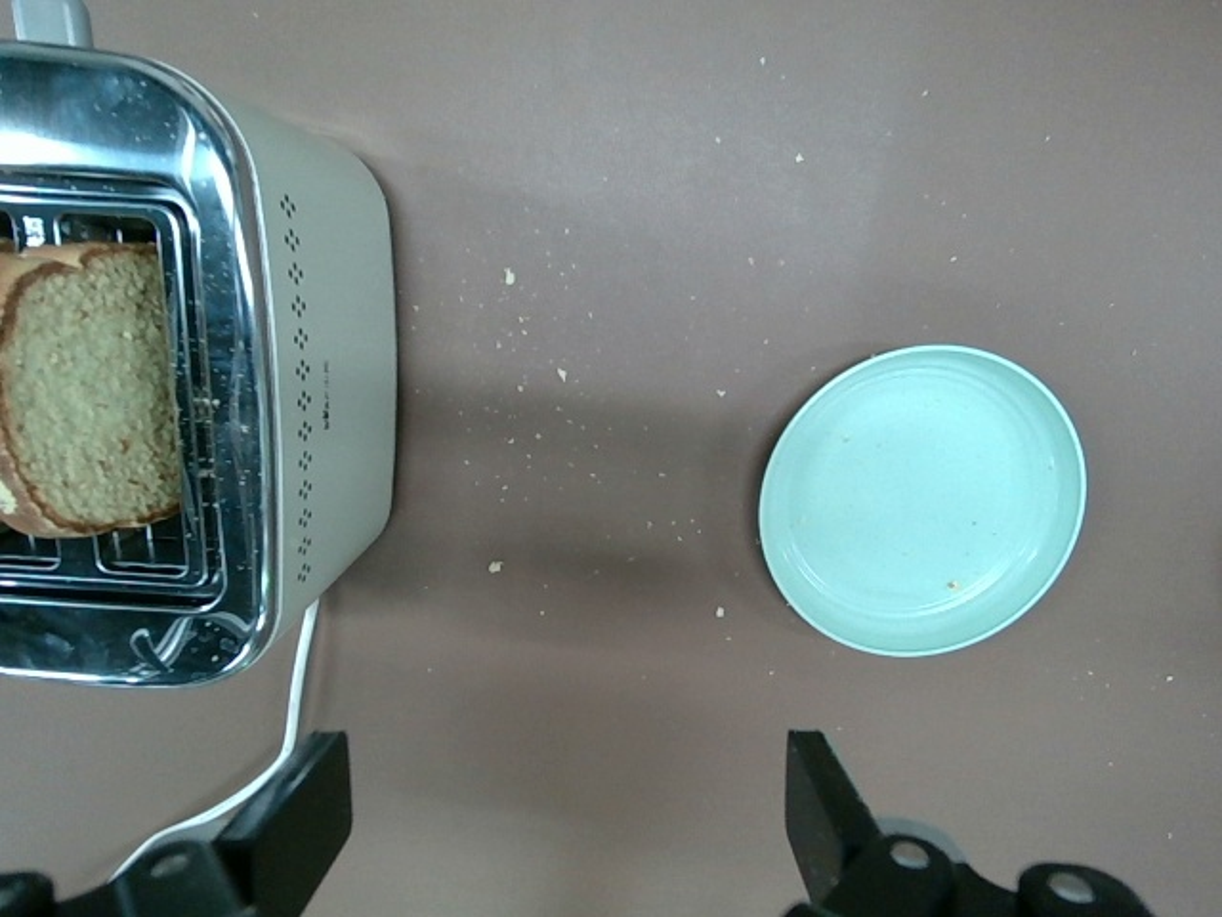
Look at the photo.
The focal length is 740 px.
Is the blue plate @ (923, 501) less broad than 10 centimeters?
no
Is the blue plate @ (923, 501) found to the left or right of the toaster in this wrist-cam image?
right
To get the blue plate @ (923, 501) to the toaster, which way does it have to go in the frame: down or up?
up
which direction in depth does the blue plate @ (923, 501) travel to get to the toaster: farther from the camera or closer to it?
closer
